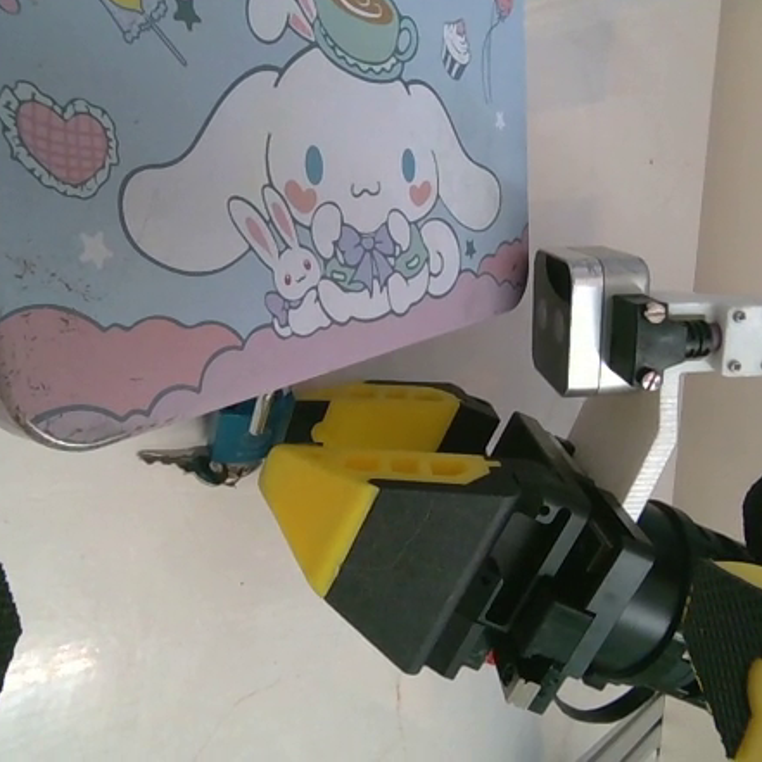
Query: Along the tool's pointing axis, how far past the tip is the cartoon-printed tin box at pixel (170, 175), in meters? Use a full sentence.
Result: In the pointing direction, the distance still to close between the jaws and the cartoon-printed tin box at pixel (170, 175) is 0.052 m.
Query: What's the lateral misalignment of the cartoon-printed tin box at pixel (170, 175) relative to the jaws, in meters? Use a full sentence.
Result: To be in line with the cartoon-printed tin box at pixel (170, 175), the fingertips should slide 0.031 m left.
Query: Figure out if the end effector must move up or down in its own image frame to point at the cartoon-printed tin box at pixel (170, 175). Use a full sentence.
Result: For pointing at the cartoon-printed tin box at pixel (170, 175), the required shift in the wrist image is up.
